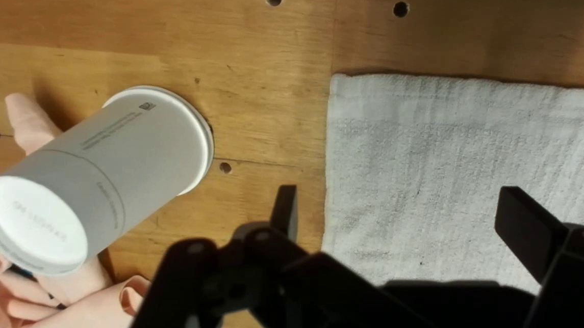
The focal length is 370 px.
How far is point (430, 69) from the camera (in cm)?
24.7
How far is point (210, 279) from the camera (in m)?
0.102
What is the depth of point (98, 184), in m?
0.203
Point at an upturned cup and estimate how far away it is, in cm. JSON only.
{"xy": [132, 150], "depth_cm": 23.4}
